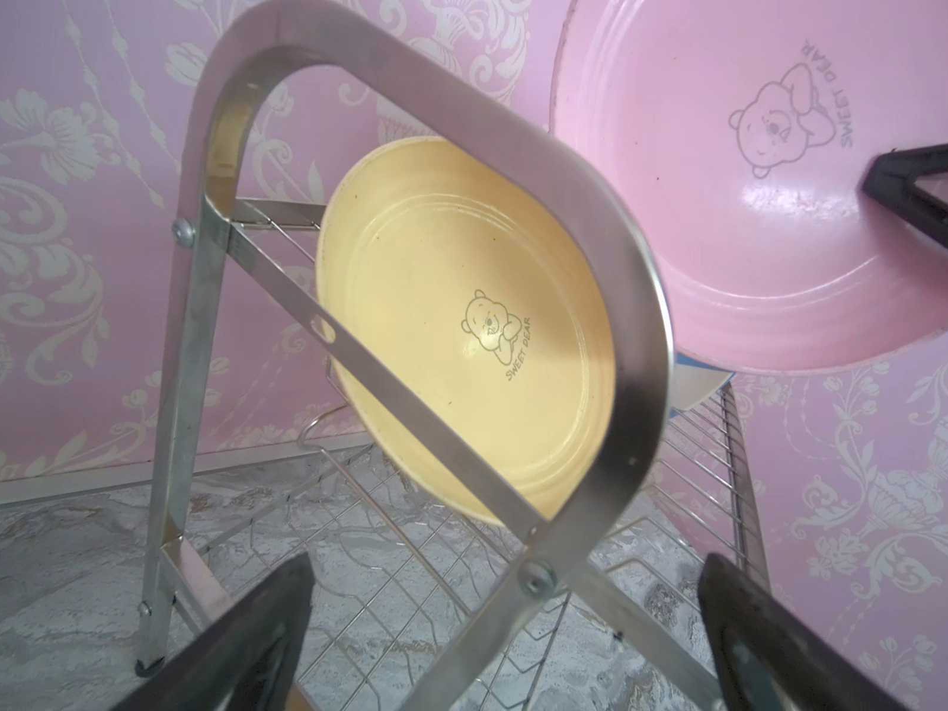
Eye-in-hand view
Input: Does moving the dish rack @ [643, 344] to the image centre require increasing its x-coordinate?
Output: No.
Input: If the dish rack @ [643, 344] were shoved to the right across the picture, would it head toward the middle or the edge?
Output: The edge.
